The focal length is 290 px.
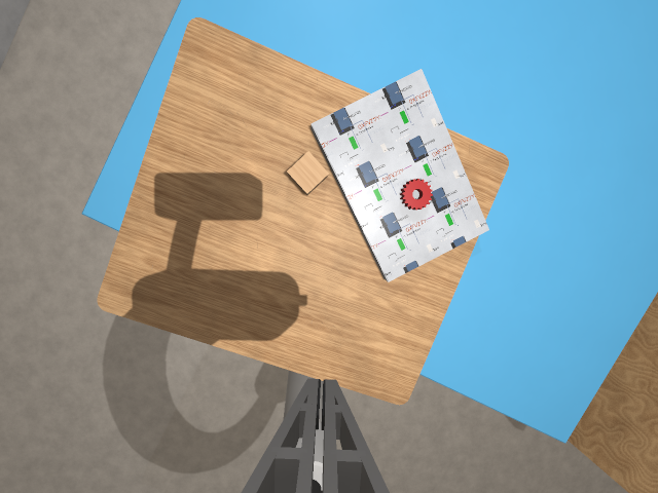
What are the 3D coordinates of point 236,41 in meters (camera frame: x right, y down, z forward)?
(-0.113, -0.252, 0.354)

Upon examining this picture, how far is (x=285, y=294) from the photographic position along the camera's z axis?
393 millimetres

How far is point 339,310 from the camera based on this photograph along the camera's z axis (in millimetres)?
401

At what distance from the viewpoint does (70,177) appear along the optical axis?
46.48 inches

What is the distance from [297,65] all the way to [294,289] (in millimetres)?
288

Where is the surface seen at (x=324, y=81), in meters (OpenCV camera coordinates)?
(-0.006, -0.210, 0.367)

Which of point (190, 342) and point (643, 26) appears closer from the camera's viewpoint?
point (643, 26)

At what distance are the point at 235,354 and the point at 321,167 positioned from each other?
1211mm

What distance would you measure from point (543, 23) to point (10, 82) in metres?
1.733

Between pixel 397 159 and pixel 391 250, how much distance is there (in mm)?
115

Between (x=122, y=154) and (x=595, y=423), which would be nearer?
(x=122, y=154)

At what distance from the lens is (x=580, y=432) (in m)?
0.507

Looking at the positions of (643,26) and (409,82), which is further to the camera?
(643,26)

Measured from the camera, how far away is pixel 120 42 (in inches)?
44.97

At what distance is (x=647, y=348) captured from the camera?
478 millimetres

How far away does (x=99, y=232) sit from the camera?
1.213 m

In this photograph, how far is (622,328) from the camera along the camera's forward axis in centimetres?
44.1
